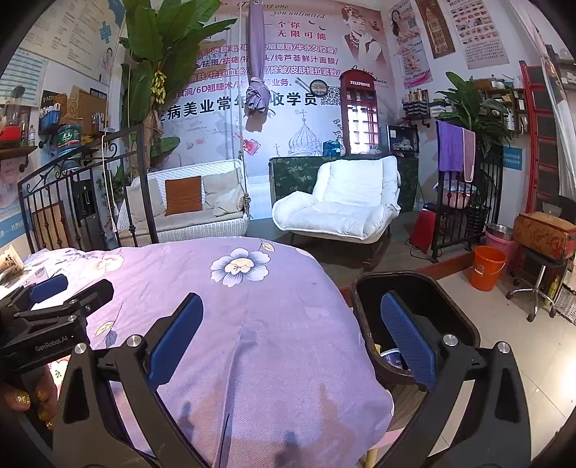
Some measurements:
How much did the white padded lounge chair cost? Can't tell from the photo.
I'm wondering how far the surface at (252, 90) is from the dark trash bin at (442, 309). Use a full sentence. A straight line from the dark trash bin at (442, 309) to the surface at (252, 90) would be 2.52 m long.
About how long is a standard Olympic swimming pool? An Olympic swimming pool is 50 metres long.
Along the viewing direction, how far away is the dark trash bin at (442, 309)? Use a full sentence. In camera coordinates, the dark trash bin at (442, 309) has a depth of 0.37 m.
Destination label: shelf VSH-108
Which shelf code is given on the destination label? VSH-108
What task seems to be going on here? The black gripper arms seem to be positioned over a cloth-covered table, but the exact task isn't clear.
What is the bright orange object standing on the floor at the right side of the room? It is an orange bucket.
